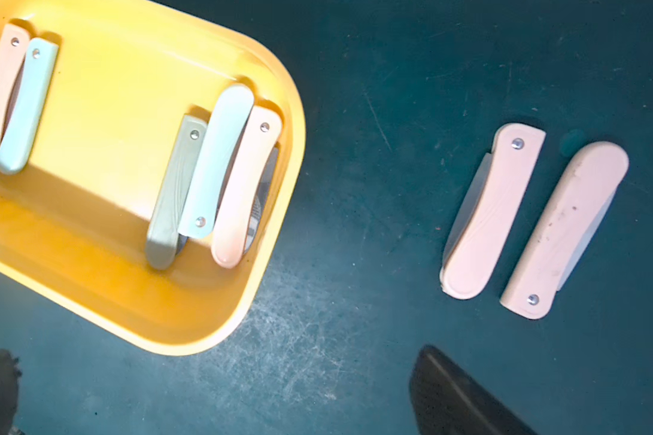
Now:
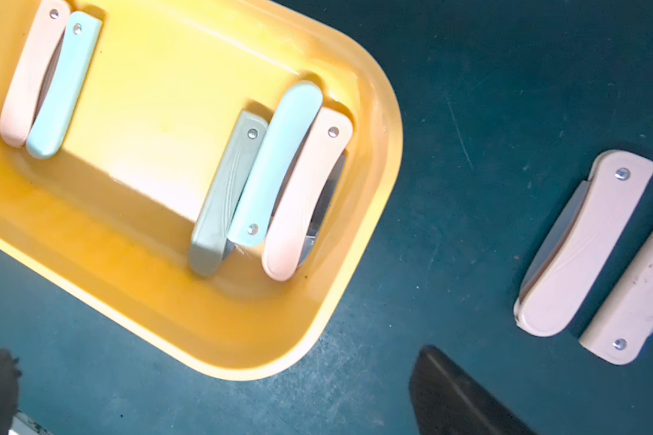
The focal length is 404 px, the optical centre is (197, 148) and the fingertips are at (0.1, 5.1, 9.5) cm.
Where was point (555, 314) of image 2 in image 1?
[474, 277]
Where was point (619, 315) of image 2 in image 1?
[528, 272]
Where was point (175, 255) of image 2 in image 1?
[134, 253]
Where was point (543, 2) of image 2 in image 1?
out of view
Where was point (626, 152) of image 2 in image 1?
[519, 124]
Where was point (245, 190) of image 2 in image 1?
[191, 187]
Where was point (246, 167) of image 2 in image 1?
[191, 166]
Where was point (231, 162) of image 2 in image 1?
[178, 162]
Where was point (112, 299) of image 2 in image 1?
[81, 297]
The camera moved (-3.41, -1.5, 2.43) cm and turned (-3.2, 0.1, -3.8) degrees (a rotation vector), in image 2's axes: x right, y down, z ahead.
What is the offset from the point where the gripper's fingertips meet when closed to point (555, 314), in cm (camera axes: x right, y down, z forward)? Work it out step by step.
Match in image 1: (474, 277)
Lens distortion: small
Corrected for the turn = (474, 277) rotated by (3.2, -0.1, 3.8) degrees = (460, 270)
Parallax in x = 460 - 555 = -95 px
Pixels from centre = 460 - 197 = 263 px
Depth = (focal length · move right - pixels from centre · move ahead) / parallax = (404 · (-3.41) - 263 · 2.43) / (-95) = (-1377.64 - 639.09) / (-95) = -2016.73 / (-95) = 21.2 cm
Right of the camera ≈ 18.9 cm
Down from the camera ≈ 8.2 cm
From the fingertips = (right, down, depth) - fingertips = (18.9, 8.2, 21.2) - (0.1, 5.1, 9.5) = (18.8, 3.1, 11.7) cm
Between the fingers? no
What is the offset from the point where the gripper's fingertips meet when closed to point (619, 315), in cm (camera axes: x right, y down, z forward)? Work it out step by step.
Match in image 1: (528, 272)
Lens distortion: small
Corrected for the turn = (528, 272) rotated by (3.2, -0.1, 3.8) degrees = (513, 269)
Parallax in x = 513 - 619 = -106 px
Pixels from centre = 513 - 197 = 316 px
Depth = (focal length · move right - pixels from centre · move ahead) / parallax = (404 · (-3.41) - 316 · 2.43) / (-106) = (-1377.64 - 767.88) / (-106) = -2145.52 / (-106) = 20.2 cm
Right of the camera ≈ 21.2 cm
Down from the camera ≈ 7.9 cm
From the fingertips = (right, down, depth) - fingertips = (21.2, 7.9, 20.2) - (0.1, 5.1, 9.5) = (21.1, 2.8, 10.7) cm
Between the fingers? no
